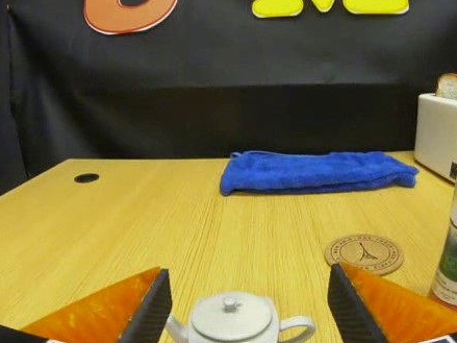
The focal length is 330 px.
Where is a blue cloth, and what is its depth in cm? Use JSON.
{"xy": [258, 172], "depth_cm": 57.1}
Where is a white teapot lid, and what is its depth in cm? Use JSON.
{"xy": [230, 315], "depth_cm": 17.4}
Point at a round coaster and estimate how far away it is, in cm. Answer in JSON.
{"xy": [364, 250], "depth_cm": 34.1}
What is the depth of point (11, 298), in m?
0.23
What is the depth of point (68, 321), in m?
0.09
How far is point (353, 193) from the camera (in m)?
0.52
